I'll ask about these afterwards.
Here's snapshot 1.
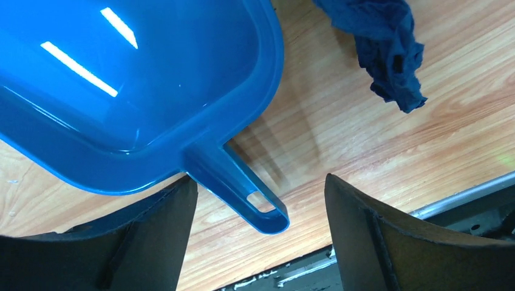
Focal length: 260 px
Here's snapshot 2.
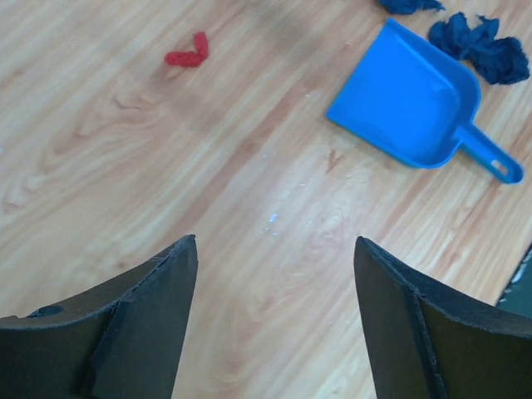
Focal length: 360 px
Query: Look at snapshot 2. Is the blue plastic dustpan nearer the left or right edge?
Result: right
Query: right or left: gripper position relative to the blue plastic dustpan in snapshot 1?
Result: right
